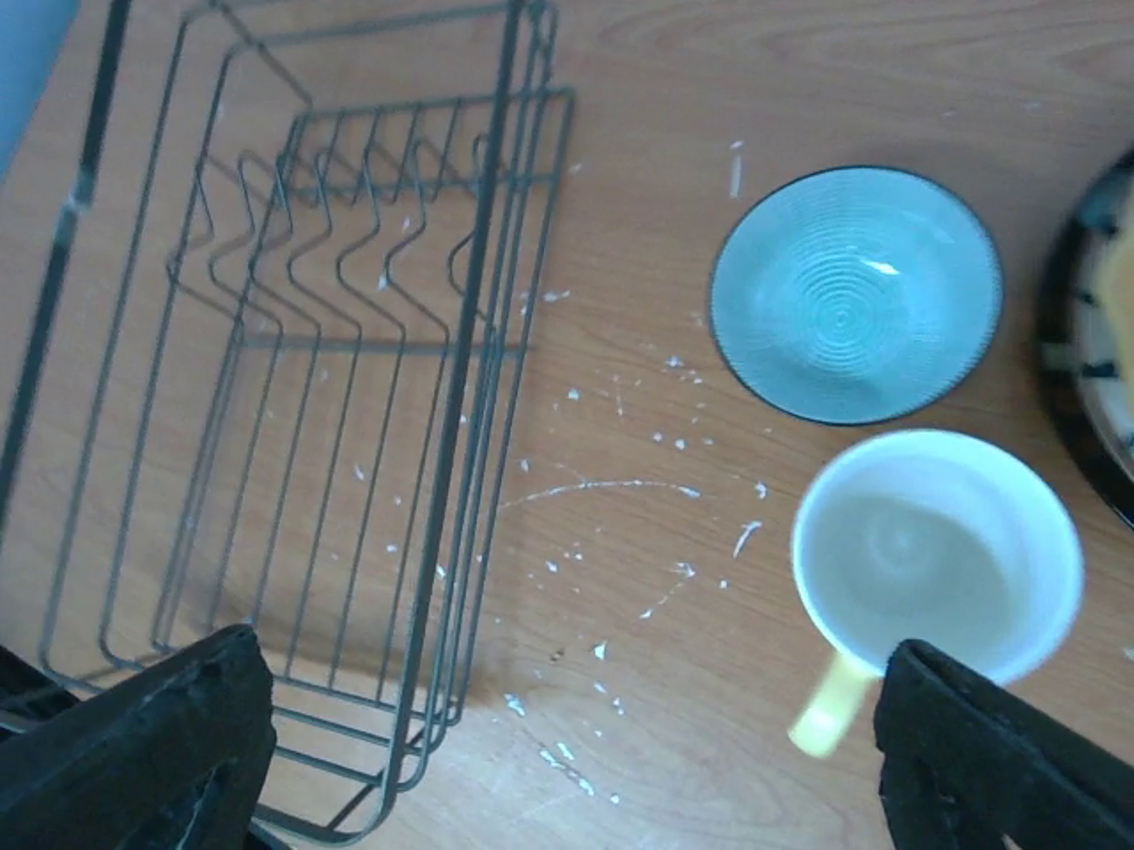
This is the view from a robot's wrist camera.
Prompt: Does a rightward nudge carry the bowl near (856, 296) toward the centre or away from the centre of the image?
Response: away from the centre

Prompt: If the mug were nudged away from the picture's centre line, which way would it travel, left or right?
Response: right

